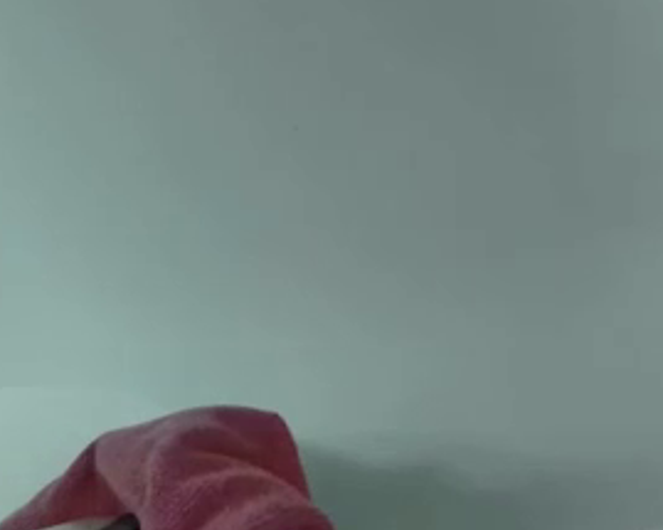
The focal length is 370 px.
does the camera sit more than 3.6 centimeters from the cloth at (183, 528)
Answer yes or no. Yes
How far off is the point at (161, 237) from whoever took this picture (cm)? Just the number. 24.1
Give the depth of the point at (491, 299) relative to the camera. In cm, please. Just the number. 26.5
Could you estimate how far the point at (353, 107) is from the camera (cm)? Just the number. 21.1
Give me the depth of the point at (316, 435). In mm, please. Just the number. 329
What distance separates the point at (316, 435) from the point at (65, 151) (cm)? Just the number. 31.5
